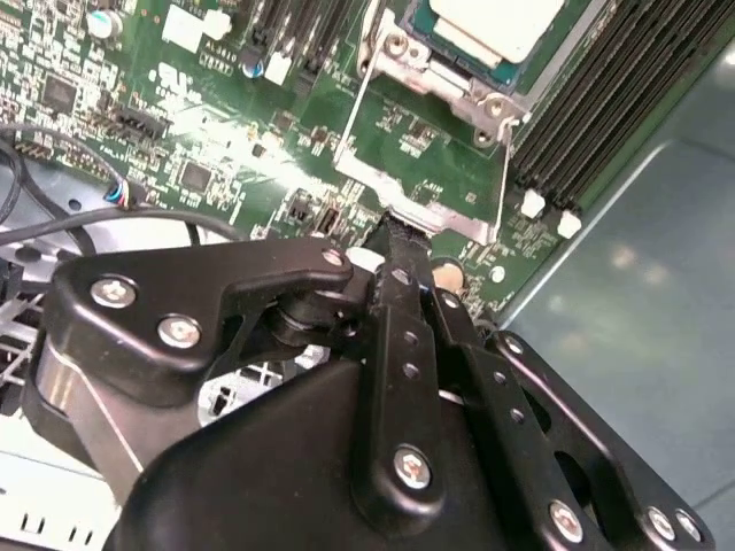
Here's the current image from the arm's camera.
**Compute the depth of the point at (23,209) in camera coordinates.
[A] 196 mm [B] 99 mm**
A

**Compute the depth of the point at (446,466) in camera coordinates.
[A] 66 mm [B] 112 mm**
A

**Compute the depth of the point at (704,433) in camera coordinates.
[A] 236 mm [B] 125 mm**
B

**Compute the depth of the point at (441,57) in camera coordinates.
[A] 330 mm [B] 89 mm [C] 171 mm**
C

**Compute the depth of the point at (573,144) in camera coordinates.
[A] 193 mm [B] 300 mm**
A

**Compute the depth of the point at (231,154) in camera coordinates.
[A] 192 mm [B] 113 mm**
A

